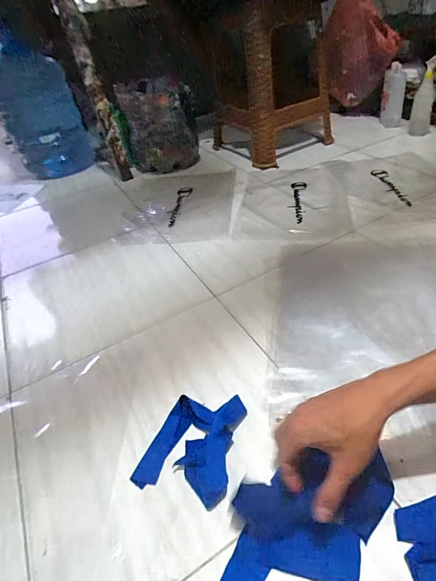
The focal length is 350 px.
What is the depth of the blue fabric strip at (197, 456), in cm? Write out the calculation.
Endpoints: (238, 395), (203, 505)
Real size ~ 16.1 cm
Size in the image = sqrt((238 - 203)**2 + (505 - 395)**2) = 115 px
Distance from the camera = focal length * real size / size in the image = 350 * 16.1 / 115 = 49.0 cm
